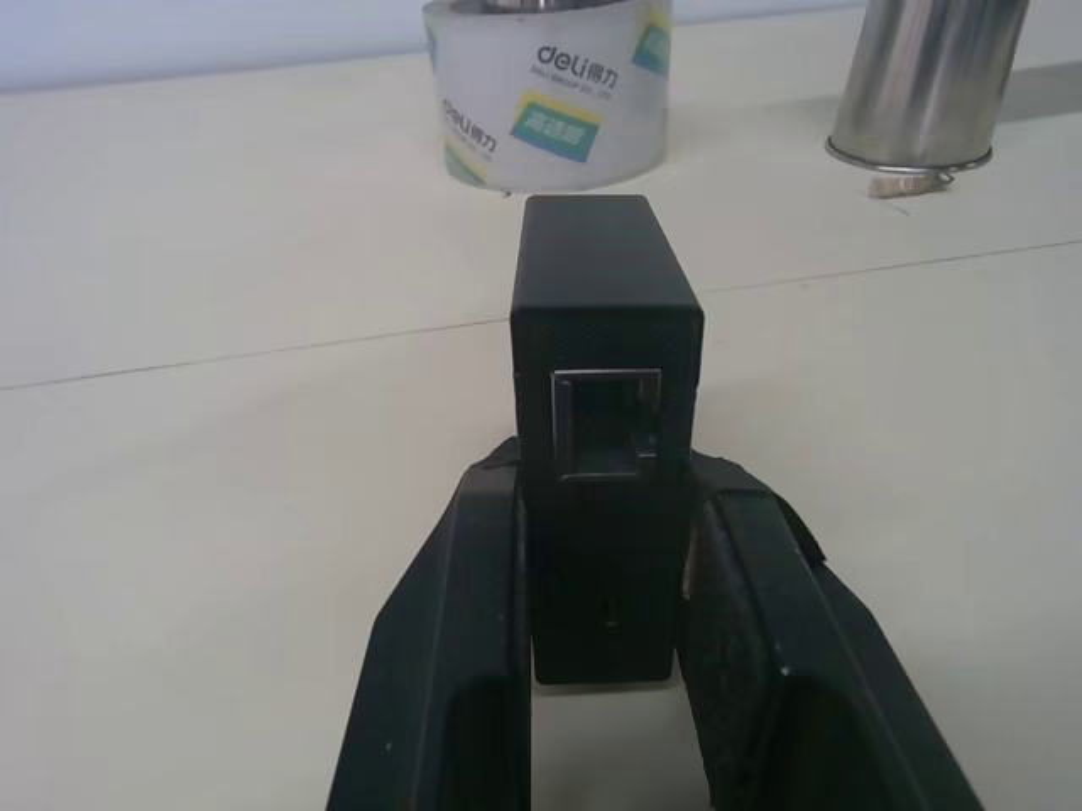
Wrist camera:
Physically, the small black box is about 2.9 in in length.
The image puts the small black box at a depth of 2.8 in.
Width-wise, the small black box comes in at 0.8 in.
